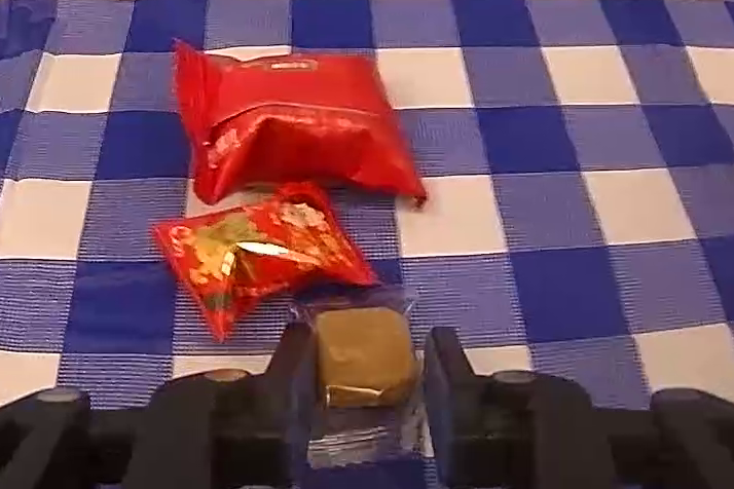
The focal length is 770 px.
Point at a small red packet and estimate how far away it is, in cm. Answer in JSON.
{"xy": [231, 259], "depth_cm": 17.3}
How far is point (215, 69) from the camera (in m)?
0.204
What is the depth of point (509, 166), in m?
0.220
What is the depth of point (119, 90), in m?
0.231
